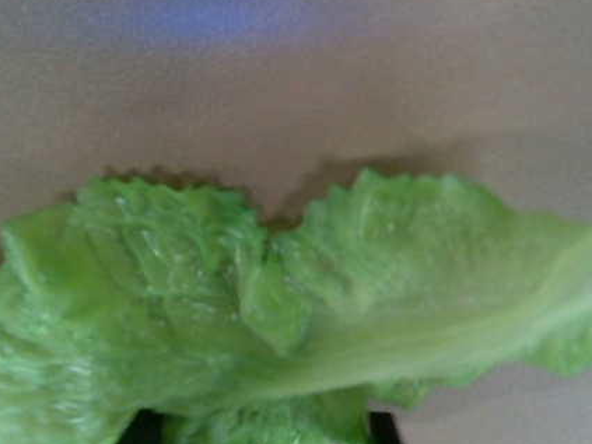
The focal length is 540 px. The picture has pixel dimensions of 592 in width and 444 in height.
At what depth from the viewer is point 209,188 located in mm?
114

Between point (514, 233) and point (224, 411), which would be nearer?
point (514, 233)

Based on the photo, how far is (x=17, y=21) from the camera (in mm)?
96

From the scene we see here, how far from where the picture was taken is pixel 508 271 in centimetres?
9.5

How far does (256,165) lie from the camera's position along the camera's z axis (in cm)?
11.4

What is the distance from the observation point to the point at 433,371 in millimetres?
105

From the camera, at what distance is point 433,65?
102 millimetres

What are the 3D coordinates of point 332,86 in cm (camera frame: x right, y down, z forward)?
(0.7, -2.6, 10.4)

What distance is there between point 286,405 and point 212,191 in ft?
0.178

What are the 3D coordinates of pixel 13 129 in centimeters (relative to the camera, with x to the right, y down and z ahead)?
(-5.6, -1.8, 10.8)

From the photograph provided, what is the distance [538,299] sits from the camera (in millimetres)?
90

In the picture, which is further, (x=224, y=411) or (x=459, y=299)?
(x=224, y=411)

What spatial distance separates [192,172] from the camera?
0.376 ft

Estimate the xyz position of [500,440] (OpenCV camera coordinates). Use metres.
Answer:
(0.069, 0.073, 0.177)

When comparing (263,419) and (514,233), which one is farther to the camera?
(263,419)

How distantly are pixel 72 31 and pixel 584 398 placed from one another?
171 mm

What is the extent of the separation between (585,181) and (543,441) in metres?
0.106

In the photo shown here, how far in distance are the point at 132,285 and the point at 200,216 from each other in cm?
2.1

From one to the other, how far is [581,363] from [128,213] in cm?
9.3

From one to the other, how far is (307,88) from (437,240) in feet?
0.124

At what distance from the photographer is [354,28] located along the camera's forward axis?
3.86 inches
